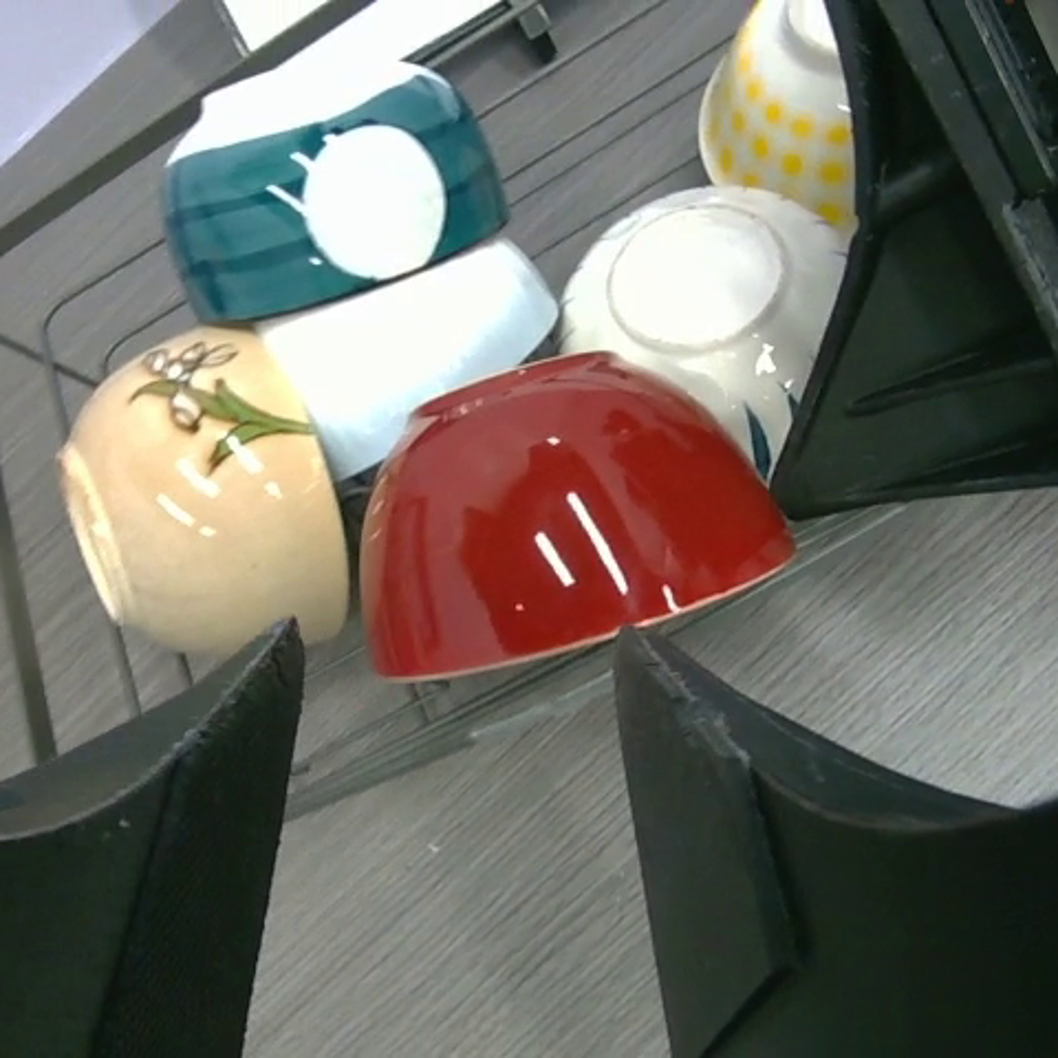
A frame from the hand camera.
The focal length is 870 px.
Kindly provide the distance between the yellow patterned bowl @ x=776, y=120 and the dish rack @ x=369, y=728. Roughly is fine. Reply in plain English.
The distance of the yellow patterned bowl @ x=776, y=120 from the dish rack @ x=369, y=728 is about 0.26 meters.

Distance of the dish rack from the lens? Roughly is fine. Reply in plain English.
The dish rack has a depth from the camera of 0.33 meters.

Determine the physical width of the red bowl @ x=560, y=505. Roughly is fine. Reply in plain English.
The red bowl @ x=560, y=505 is roughly 0.10 meters across.

Depth reading at the red bowl @ x=560, y=505? Roughly is fine. Reply in plain English.
The depth of the red bowl @ x=560, y=505 is 0.20 meters.

